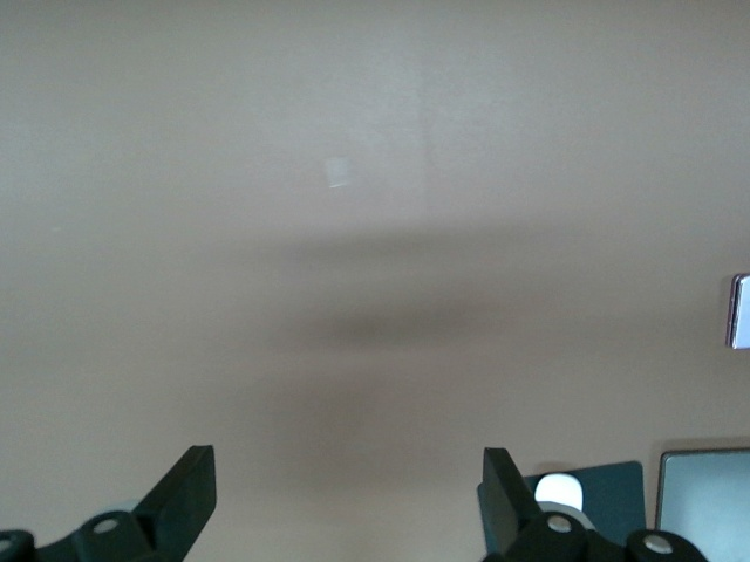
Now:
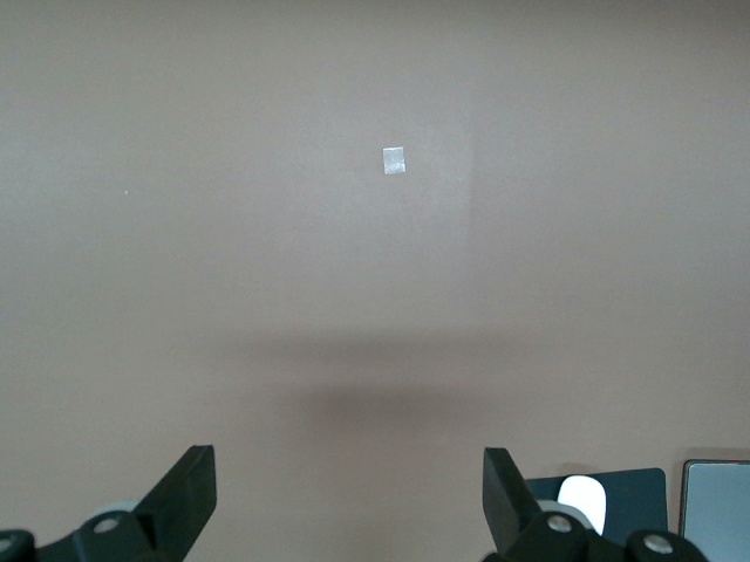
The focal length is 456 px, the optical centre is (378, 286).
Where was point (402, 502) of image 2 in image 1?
[383, 506]
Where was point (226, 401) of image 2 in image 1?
[200, 424]
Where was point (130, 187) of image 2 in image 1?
[67, 221]
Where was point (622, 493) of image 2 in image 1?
[599, 488]
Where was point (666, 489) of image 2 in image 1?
[643, 483]
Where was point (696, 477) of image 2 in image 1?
[673, 469]
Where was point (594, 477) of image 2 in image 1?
[571, 473]
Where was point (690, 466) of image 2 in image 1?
[667, 459]
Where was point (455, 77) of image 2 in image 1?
[401, 71]
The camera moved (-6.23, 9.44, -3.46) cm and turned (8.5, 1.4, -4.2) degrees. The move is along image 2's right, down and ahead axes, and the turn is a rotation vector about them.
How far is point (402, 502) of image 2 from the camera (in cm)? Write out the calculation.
In image 1: (383, 506)
Lens distortion: small
Without the rotation = (383, 506) rotated by (-8.5, -1.4, 4.2) degrees = (352, 596)
Shift in y = 596 - 502 = 94 px
Pixels from centre = 596 - 286 = 310 px
Depth = (focal length · move down - pixels from centre · move ahead) / shift = (456 · 9.44 - 310 · (-3.46)) / 94 = (4304.64 - (-1072.6)) / 94 = 5377.24 / 94 = 57.2 cm
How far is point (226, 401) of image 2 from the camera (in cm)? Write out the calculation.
In image 1: (200, 424)
Lens distortion: small
Without the rotation = (200, 424) rotated by (-8.5, -1.4, 4.2) degrees = (164, 489)
Shift in y = 489 - 401 = 88 px
Pixels from centre = 489 - 286 = 203 px
Depth = (focal length · move down - pixels from centre · move ahead) / shift = (456 · 9.44 - 203 · (-3.46)) / 88 = (4304.64 - (-702.38)) / 88 = 5007.02 / 88 = 56.9 cm
